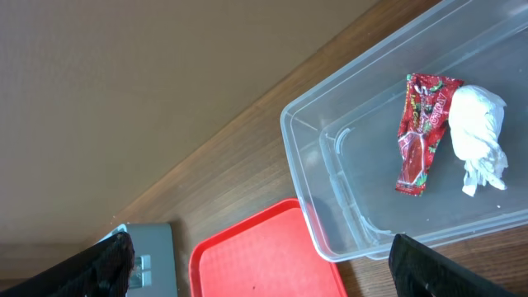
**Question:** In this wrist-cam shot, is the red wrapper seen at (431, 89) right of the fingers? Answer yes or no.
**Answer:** Yes

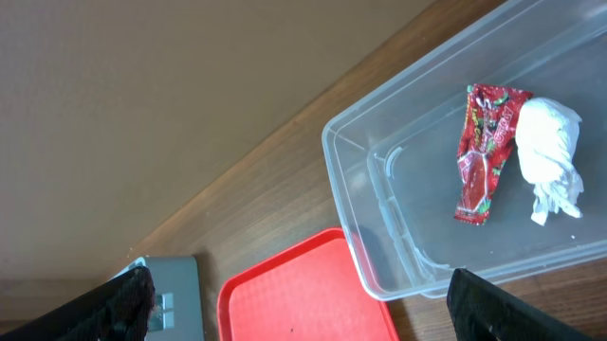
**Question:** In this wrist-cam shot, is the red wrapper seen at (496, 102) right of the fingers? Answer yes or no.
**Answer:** Yes

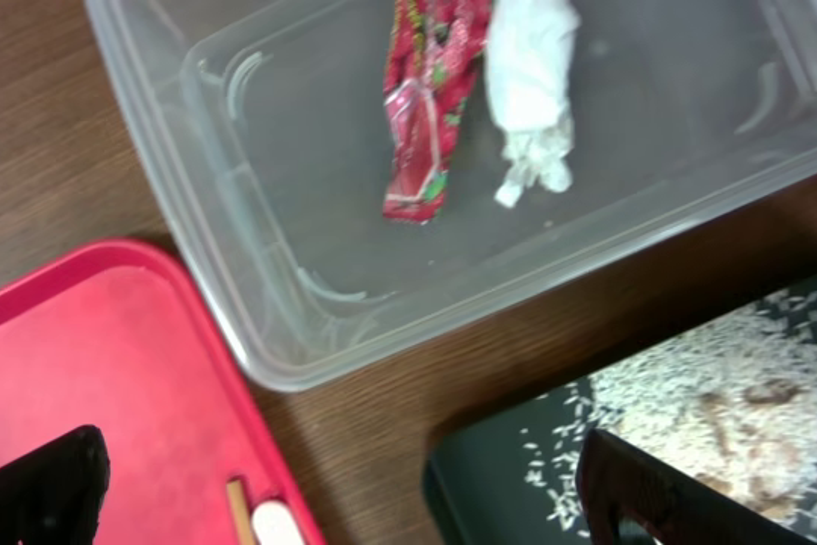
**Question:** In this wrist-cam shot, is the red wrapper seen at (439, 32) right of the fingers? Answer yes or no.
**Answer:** Yes

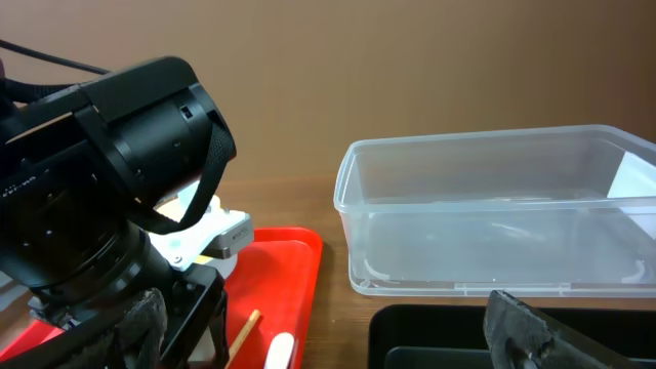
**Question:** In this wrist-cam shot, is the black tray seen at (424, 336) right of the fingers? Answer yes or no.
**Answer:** Yes

